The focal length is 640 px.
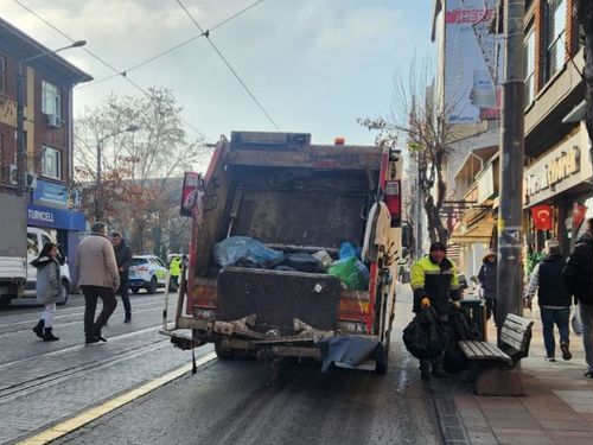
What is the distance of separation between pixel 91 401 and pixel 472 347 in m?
3.96

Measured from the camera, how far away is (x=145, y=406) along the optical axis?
5922 millimetres

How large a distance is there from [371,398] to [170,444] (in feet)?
7.92

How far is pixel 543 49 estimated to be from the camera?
50.8 ft

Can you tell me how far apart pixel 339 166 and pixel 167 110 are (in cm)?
3455

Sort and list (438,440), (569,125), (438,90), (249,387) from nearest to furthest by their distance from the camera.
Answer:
(438,440)
(249,387)
(569,125)
(438,90)

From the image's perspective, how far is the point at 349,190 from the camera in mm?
7973

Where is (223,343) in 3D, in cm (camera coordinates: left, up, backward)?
(74, -123, -654)

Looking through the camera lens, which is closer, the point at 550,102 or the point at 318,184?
the point at 318,184

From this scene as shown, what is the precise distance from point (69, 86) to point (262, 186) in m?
28.4

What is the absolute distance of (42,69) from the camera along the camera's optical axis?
101 feet

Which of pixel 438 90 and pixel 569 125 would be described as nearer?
pixel 569 125

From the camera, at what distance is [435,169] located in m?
20.8

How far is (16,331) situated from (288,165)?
6780 mm

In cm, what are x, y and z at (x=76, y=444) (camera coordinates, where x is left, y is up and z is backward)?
(162, -163, -478)

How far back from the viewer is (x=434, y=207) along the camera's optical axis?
65.4 ft

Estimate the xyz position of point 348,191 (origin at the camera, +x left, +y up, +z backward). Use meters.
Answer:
(-0.64, 0.38, -7.98)

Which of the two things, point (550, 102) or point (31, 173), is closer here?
point (550, 102)

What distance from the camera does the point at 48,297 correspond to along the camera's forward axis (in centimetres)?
990

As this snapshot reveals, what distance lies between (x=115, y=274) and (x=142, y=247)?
3588 centimetres

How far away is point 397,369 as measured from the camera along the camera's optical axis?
825cm

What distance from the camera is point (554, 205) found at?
1644cm

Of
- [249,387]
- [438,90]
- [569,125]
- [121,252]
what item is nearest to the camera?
[249,387]
